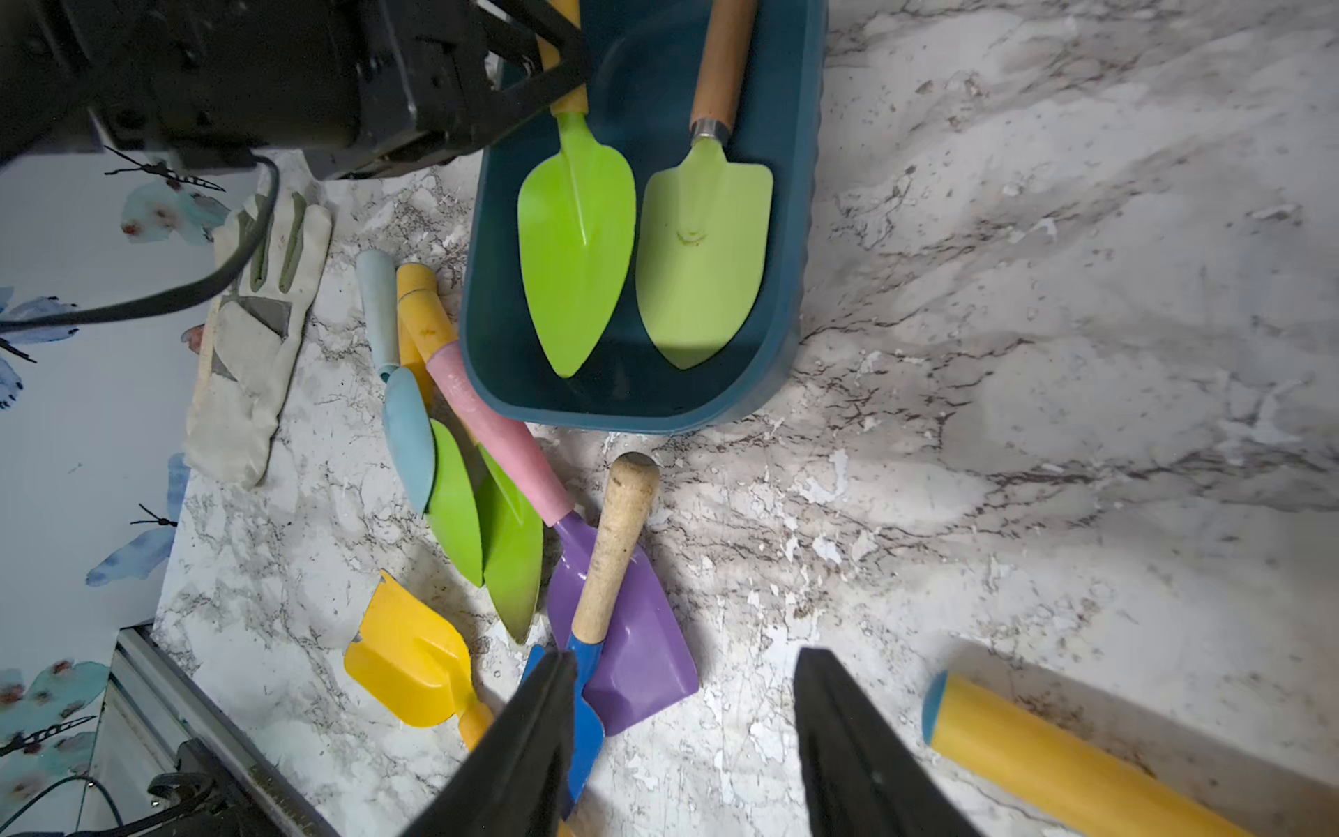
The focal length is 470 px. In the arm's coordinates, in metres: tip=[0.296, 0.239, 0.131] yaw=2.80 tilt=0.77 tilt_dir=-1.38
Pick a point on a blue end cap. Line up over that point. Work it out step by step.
Blue end cap: at (941, 681)
Where the gripper would land: (800, 591)
Gap right in the picture ≈ 0.051 m
Gap up in the picture ≈ -0.022 m
Picture right, in the arm's axes = (cos(yaw), sin(yaw)) = (cos(2.80), sin(2.80)) = (-0.942, 0.335)
Picture up, in the arm's axes = (-sin(yaw), cos(yaw)) = (-0.335, -0.942)
Move = gap right × picture right + gap up × picture up = 0.051 × (-0.942, 0.335) + (-0.022) × (-0.335, -0.942) = (-0.041, 0.038) m
Target = tip + move = (0.296, 0.239) + (-0.041, 0.038) = (0.255, 0.277) m
Distance to move = √((-0.041)² + 0.038²) = 0.056 m
Lined up to begin with (within 0.02 m)? 0.056 ≥ 0.02, so no
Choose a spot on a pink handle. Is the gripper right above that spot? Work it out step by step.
Pink handle: at (504, 437)
Where the gripper would land: (800, 591)
Gap right in the picture ≈ -0.131 m
Gap up in the picture ≈ 0.064 m
Picture right, in the arm's axes = (cos(yaw), sin(yaw)) = (cos(2.80), sin(2.80)) = (-0.942, 0.335)
Picture up, in the arm's axes = (-sin(yaw), cos(yaw)) = (-0.335, -0.942)
Move = gap right × picture right + gap up × picture up = -0.131 × (-0.942, 0.335) + 0.064 × (-0.335, -0.942) = (0.102, -0.104) m
Target = tip + move = (0.296, 0.239) + (0.102, -0.104) = (0.398, 0.135) m
Distance to move = √(0.102² + (-0.104)²) = 0.146 m
Lined up (within 0.02 m)? 0.146 ≥ 0.02, so no
